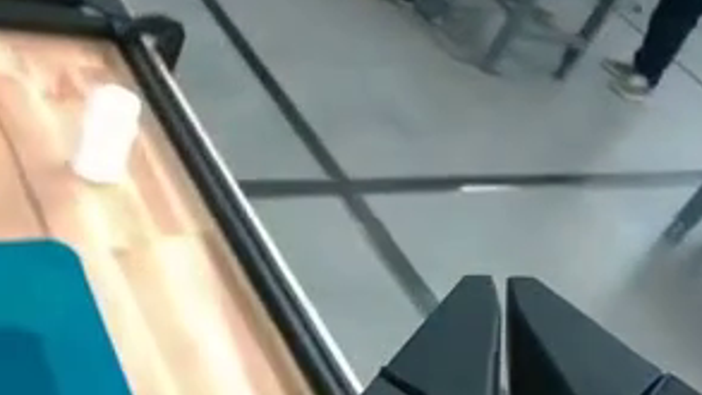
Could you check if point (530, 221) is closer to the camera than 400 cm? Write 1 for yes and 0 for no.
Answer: 1
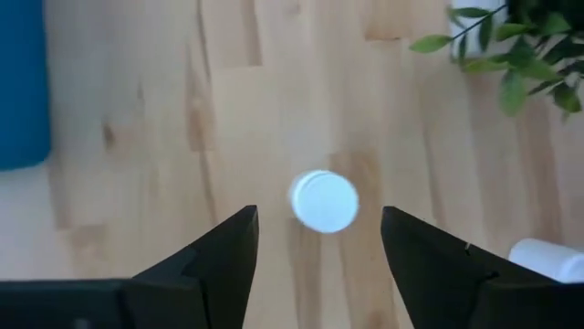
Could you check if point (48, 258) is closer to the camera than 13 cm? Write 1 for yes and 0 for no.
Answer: 0
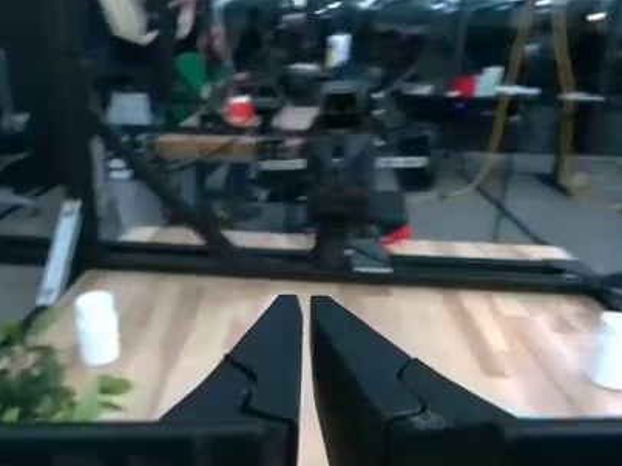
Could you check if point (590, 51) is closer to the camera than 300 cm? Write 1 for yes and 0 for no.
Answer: 0
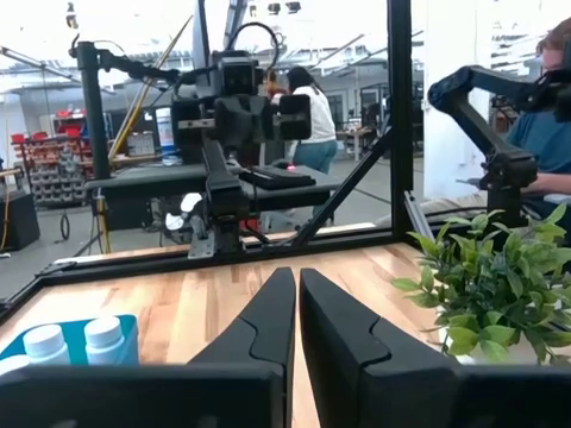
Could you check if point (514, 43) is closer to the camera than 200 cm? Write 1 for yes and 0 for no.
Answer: 0
